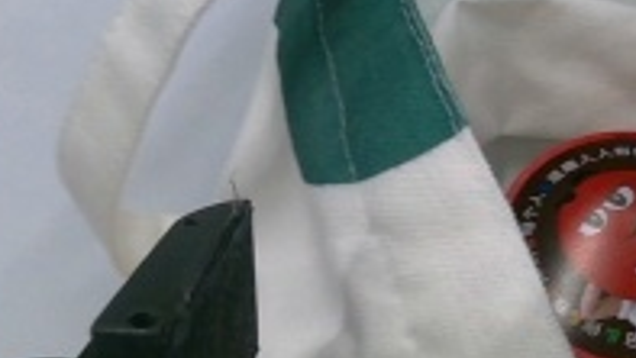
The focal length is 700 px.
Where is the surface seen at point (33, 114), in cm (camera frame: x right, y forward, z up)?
(-12.3, 32.0, 2.8)

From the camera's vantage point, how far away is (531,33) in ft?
0.687

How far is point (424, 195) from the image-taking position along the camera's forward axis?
12.4 centimetres

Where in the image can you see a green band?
[356, 66]

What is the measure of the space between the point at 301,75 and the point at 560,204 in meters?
0.067

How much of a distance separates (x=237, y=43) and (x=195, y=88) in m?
0.030

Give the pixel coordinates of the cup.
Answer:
(608, 217)

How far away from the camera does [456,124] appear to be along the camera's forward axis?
4.91 inches

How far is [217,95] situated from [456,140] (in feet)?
0.640

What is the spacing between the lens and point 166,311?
0.241 feet

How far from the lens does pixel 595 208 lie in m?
0.156

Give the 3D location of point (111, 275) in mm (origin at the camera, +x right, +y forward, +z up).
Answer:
(-75, 262, -36)

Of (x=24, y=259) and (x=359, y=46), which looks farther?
(x=24, y=259)

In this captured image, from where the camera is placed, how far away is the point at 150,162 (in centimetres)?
29.0

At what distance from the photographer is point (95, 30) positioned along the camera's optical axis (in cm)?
34.5

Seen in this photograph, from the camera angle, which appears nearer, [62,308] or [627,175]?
[627,175]

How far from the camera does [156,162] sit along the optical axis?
0.950 feet

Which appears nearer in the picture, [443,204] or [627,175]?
[443,204]
